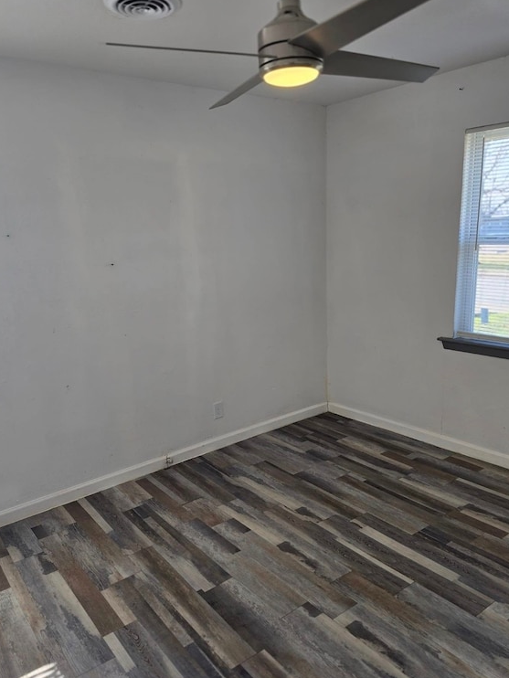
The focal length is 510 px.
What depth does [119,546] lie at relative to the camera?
264 cm

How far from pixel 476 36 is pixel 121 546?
10.3 feet

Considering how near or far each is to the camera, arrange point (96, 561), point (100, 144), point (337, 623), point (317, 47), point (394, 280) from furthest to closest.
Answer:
1. point (394, 280)
2. point (100, 144)
3. point (96, 561)
4. point (337, 623)
5. point (317, 47)

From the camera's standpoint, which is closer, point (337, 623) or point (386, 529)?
point (337, 623)

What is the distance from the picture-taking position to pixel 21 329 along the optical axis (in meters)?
2.84

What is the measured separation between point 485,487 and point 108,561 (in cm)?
222

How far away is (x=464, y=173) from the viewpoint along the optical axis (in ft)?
10.8

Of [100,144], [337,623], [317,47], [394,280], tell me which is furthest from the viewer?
[394,280]

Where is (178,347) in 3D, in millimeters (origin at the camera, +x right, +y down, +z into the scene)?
(-518, 60, 3499)

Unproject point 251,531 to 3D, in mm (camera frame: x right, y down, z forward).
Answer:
(-15, 1037, 2748)

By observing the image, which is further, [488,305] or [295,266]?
[295,266]

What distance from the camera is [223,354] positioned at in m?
3.74

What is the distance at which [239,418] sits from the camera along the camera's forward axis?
3.92 metres

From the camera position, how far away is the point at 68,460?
3.09m

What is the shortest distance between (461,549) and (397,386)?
1551mm

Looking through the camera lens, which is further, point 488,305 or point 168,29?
point 488,305

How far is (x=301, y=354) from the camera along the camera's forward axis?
167 inches

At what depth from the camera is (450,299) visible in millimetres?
3477

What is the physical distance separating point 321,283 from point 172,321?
1434mm

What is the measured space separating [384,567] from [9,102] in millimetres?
2982

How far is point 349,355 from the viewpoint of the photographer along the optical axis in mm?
4255

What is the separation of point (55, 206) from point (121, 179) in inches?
17.5

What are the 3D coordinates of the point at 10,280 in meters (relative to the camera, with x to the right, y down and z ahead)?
(-1.32, -0.31, 2.77)
